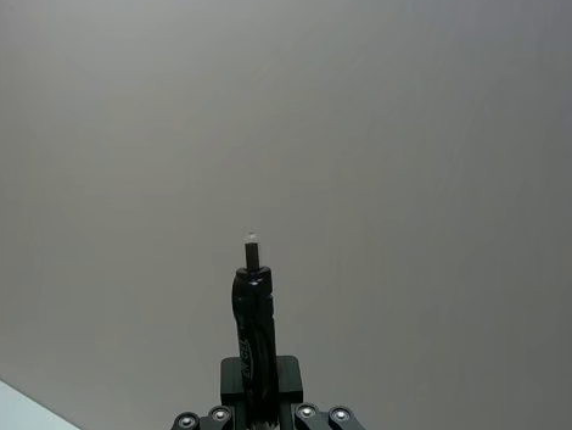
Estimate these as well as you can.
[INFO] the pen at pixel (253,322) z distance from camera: 13.5 centimeters.
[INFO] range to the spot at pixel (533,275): 32.9 centimeters.
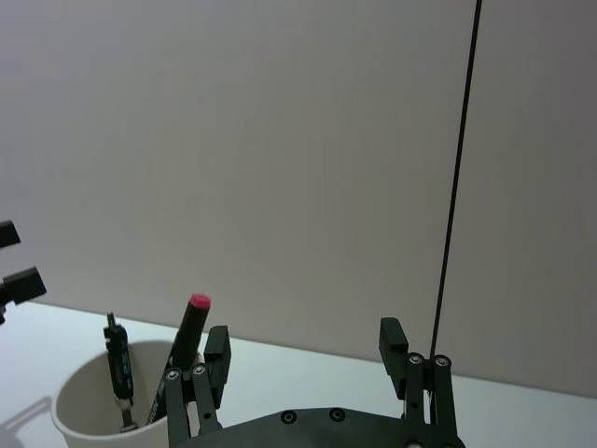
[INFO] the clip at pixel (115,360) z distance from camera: 24.8 centimeters.
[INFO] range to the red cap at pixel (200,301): 26.3 centimeters.
